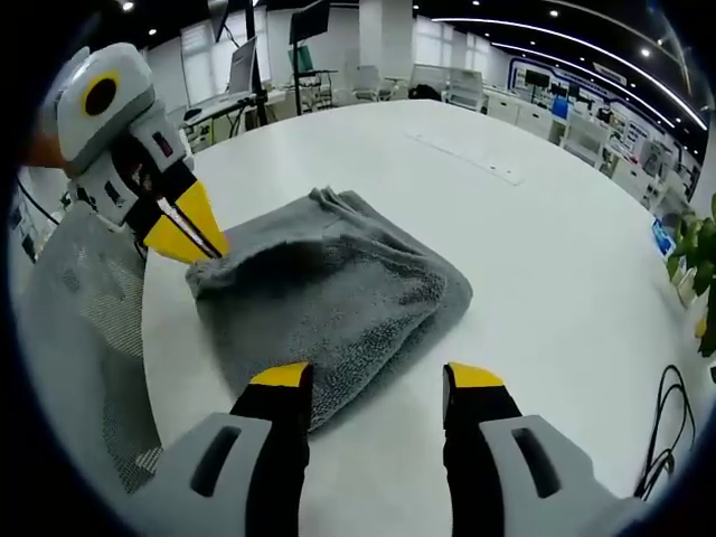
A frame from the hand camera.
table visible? yes
